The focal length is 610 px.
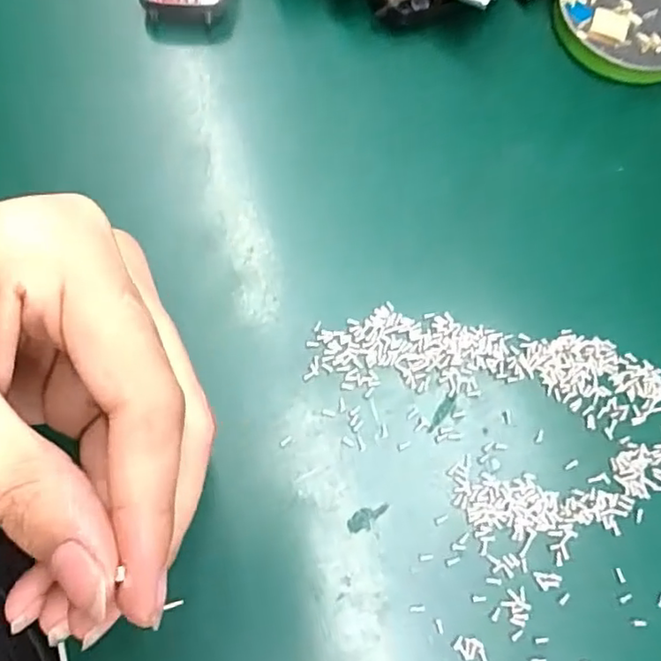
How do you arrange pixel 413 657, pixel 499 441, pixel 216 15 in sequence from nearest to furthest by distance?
pixel 413 657, pixel 499 441, pixel 216 15

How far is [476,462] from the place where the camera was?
209 mm

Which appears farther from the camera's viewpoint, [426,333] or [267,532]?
[426,333]

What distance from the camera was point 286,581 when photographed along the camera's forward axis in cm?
19.4

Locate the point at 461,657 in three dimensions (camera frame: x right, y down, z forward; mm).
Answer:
(40, 100, 191)

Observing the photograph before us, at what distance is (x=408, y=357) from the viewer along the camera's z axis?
21.8cm

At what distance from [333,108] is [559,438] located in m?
0.167

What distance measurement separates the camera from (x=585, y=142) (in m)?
0.258

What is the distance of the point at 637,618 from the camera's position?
198 millimetres

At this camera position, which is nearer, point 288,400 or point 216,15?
point 288,400

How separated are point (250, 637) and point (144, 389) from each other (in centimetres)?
10.6

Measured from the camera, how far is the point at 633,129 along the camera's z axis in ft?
0.852

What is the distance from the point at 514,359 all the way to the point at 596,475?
0.046 meters

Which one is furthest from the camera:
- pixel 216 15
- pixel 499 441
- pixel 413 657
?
pixel 216 15

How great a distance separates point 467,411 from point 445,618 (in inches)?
2.60

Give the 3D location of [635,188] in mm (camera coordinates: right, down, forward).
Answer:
(123, -57, 253)

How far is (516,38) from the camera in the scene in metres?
0.270

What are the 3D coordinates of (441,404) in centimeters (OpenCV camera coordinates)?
(3.8, 2.6, 21.5)

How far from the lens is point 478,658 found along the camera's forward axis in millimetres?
191

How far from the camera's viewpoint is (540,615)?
19.6 centimetres
